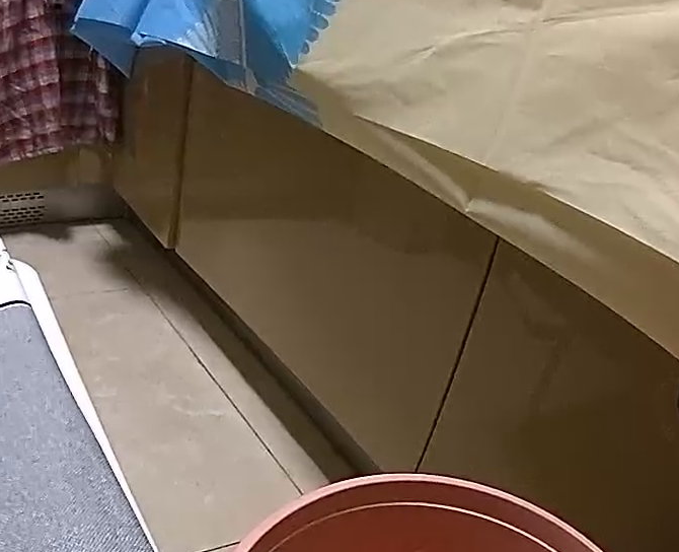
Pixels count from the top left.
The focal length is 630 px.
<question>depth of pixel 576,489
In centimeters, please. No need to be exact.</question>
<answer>41</answer>
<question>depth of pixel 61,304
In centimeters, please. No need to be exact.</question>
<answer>97</answer>
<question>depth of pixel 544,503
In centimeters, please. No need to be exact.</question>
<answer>44</answer>
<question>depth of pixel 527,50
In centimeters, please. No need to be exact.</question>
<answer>37</answer>
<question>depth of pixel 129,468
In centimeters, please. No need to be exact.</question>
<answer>67</answer>
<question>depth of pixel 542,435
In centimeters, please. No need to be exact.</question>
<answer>44</answer>
